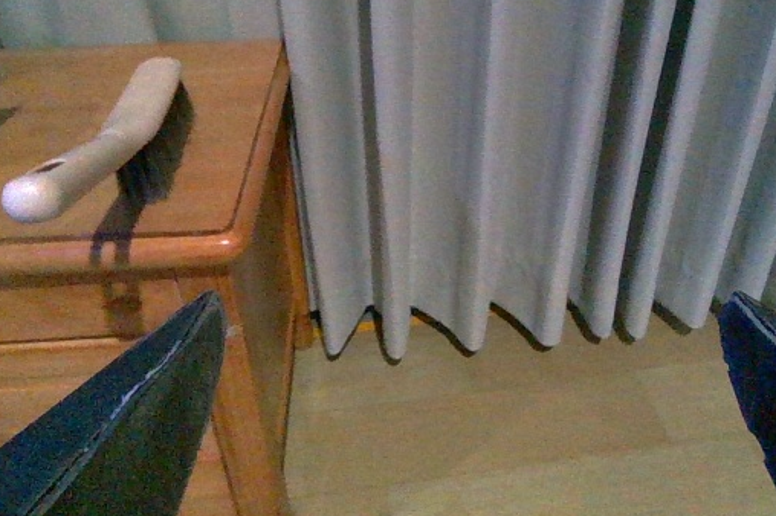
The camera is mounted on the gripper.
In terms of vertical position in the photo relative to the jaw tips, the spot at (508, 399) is further down.
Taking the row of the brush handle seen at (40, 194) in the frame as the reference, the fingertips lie below it.
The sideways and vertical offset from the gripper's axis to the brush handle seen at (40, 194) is 7.0 inches left and 2.8 inches down.
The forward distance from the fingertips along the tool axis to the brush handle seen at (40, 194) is 6.1 inches.
